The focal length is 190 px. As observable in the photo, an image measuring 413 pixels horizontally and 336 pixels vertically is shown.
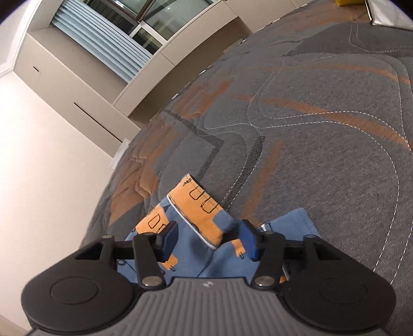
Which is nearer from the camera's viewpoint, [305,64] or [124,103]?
[305,64]

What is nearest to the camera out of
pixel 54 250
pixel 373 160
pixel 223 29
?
pixel 373 160

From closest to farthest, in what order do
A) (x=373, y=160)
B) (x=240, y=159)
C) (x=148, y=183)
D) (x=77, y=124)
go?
(x=373, y=160), (x=240, y=159), (x=148, y=183), (x=77, y=124)

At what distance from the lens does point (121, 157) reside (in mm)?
1162

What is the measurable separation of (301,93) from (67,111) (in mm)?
2206

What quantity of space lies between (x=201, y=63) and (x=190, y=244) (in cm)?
193.8

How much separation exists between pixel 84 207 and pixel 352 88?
6.193 ft

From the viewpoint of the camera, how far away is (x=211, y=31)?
3.763 ft

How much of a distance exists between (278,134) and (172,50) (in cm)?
146.9

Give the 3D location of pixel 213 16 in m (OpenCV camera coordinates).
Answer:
(0.030, -1.243, 1.053)

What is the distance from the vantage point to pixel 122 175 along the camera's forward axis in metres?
0.759

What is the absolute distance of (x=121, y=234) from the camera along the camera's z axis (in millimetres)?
393

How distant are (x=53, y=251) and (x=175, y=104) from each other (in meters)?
1.438

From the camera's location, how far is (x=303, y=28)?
0.403m

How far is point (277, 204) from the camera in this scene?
16.8cm

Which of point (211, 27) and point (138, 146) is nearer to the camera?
point (138, 146)

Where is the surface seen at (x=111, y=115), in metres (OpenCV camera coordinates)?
(-0.963, -0.633, 1.628)

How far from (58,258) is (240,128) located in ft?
5.352

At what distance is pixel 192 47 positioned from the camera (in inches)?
48.79

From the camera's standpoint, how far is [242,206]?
0.198 m

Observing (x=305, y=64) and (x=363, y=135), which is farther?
(x=305, y=64)

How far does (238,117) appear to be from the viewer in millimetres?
326

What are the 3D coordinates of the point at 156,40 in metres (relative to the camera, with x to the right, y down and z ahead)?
(-0.596, -1.579, 1.679)
